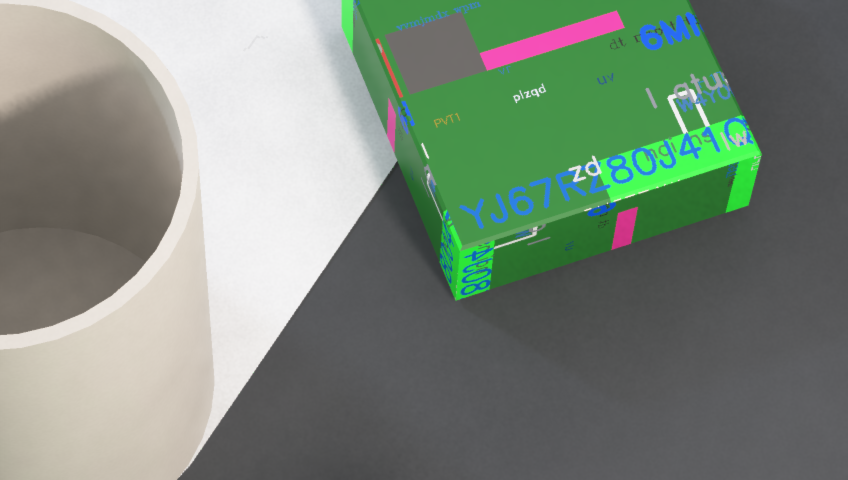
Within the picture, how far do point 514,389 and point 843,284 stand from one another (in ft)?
0.265

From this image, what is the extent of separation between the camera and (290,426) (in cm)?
71.9

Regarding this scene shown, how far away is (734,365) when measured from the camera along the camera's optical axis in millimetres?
729

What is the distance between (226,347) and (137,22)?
0.088 metres

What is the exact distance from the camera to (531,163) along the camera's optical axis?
28.33 inches

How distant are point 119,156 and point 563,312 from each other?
0.112 meters

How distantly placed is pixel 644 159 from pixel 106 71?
131 millimetres

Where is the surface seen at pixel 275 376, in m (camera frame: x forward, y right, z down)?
(0.724, -0.033, 0.031)

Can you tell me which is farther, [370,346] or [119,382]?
[370,346]

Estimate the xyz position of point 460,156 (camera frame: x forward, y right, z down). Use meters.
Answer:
(0.720, 0.008, -0.019)

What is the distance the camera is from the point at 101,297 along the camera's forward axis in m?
0.727

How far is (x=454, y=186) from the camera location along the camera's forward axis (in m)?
0.716

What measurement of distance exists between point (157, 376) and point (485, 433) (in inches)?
3.69

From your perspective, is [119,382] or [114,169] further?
[114,169]

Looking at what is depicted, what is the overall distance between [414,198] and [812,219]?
0.304ft

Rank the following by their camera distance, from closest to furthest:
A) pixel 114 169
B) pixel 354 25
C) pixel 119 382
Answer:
pixel 119 382 → pixel 114 169 → pixel 354 25

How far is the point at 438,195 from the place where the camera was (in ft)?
2.348

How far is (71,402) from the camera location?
0.640 meters

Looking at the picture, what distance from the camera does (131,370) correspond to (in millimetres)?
643

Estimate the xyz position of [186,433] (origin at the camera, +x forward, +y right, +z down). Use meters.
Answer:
(0.699, -0.052, 0.042)

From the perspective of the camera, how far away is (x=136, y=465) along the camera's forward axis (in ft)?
2.246

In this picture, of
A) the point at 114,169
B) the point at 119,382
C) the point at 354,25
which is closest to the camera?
the point at 119,382
